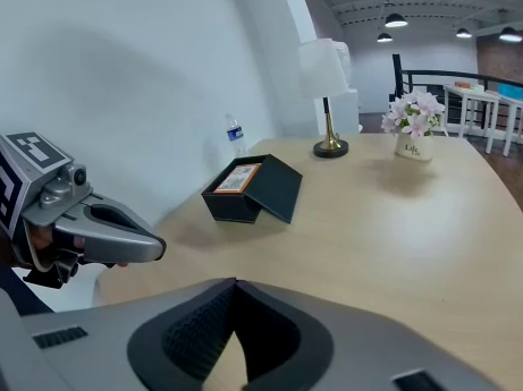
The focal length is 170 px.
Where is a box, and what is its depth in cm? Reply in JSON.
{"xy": [260, 195], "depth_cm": 37.5}
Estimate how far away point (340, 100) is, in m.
1.337
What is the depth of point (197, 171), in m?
0.670
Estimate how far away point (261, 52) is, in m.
0.886
